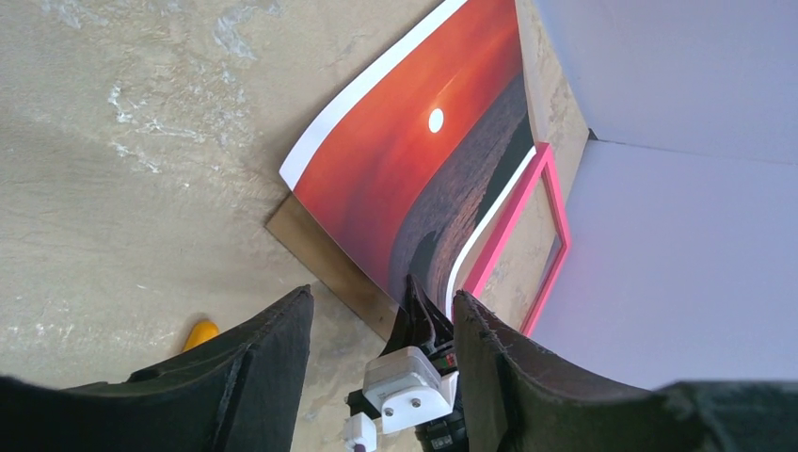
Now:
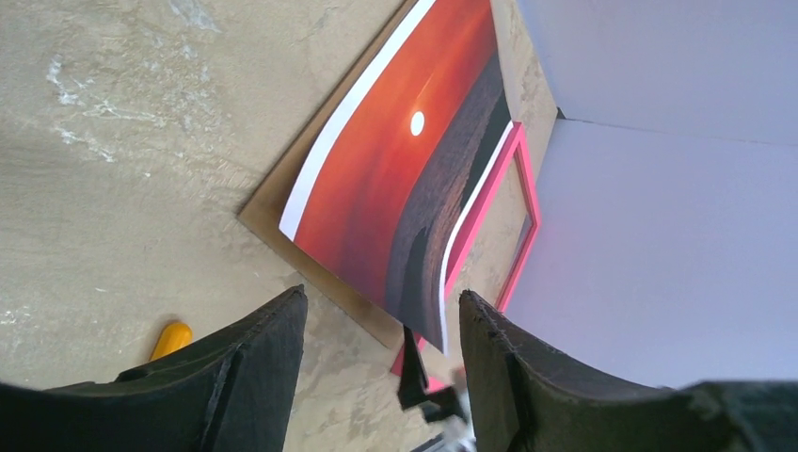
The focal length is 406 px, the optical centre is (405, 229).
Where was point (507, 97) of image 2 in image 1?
[532, 119]
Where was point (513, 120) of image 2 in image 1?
[539, 141]
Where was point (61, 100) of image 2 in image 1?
[119, 119]
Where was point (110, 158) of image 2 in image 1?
[156, 169]
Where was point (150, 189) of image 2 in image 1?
[188, 198]
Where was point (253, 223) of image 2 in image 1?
[280, 232]
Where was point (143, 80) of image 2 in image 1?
[187, 102]
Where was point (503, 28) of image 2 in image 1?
[530, 52]
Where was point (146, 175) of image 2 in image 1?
[185, 185]
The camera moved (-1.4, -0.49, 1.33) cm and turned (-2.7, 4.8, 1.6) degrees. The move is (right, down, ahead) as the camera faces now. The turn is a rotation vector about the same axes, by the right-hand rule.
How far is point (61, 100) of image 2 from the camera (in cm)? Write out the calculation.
Match in image 1: (119, 119)
Lens distortion: small
Without the rotation = (119, 119) rotated by (2.7, -4.8, -1.6) degrees = (57, 99)
Parallax in x = 57 - 61 = -4 px, too small to triangulate
Estimated depth ~ 18.8 cm
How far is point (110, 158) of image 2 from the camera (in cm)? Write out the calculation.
Match in image 1: (156, 169)
Lens distortion: small
Without the rotation = (156, 169) rotated by (2.7, -4.8, -1.6) degrees = (102, 153)
Parallax in x = 102 - 110 = -8 px, too small to triangulate
Estimated depth ~ 21.0 cm
